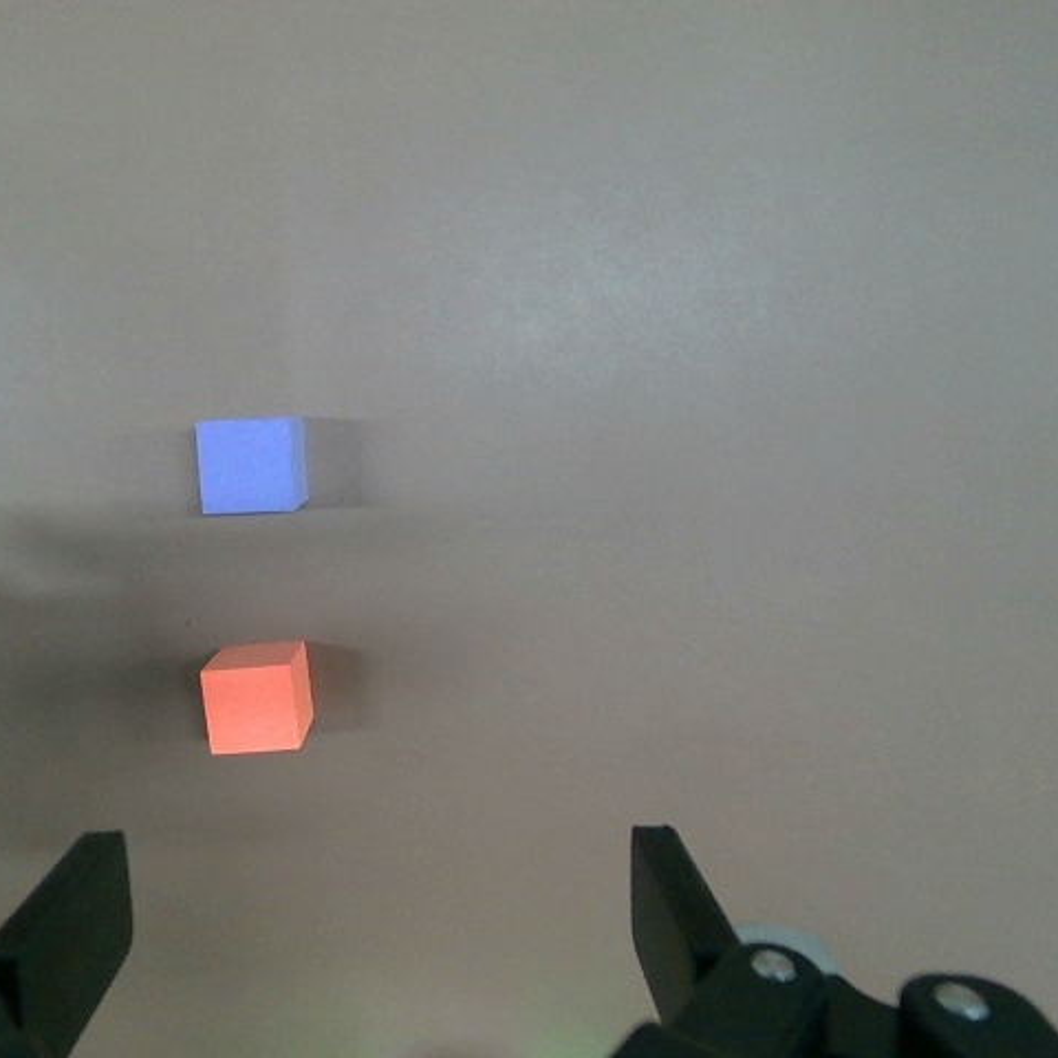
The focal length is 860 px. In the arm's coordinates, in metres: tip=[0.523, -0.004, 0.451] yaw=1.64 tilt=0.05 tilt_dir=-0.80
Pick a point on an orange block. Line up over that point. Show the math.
Orange block: pixel (258, 697)
Where the gripper would land: (441, 521)
Offset right in the image ~ -0.124 m
Offset up in the image ~ -0.113 m
Image right, in the arm's axes = (cos(yaw), sin(yaw)) = (cos(1.64), sin(1.64)) = (-0.069, 0.998)
Image up, in the arm's axes = (-sin(yaw), cos(yaw)) = (-0.998, -0.069)
Move = offset right * image right + offset up * image up = -0.124 * (-0.069, 0.998) + (-0.113) * (-0.998, -0.069) = (0.121, -0.116) m
Goal = tip + move = (0.523, -0.004) + (0.121, -0.116) = (0.644, -0.120) m
Length of the move = sqrt(0.121**2 + (-0.116)**2) = 0.168 m
Lined up to begin with (within 0.02 m)? 0.168 >= 0.02, so no
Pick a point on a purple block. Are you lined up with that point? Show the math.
Purple block: pixel (250, 463)
Where the gripper would land: (441, 521)
Offset right in the image ~ -0.120 m
Offset up in the image ~ 0.046 m
Image right, in the arm's axes = (cos(yaw), sin(yaw)) = (cos(1.64), sin(1.64)) = (-0.069, 0.998)
Image up, in the arm's axes = (-sin(yaw), cos(yaw)) = (-0.998, -0.069)
Move = offset right * image right + offset up * image up = -0.120 * (-0.069, 0.998) + 0.046 * (-0.998, -0.069) = (-0.038, -0.123) m
Goal = tip + move = (0.523, -0.004) + (-0.038, -0.123) = (0.485, -0.127) m
Length of the move = sqrt((-0.038)**2 + (-0.123)**2) = 0.129 m
Lined up (within 0.02 m)? 0.129 >= 0.02, so no
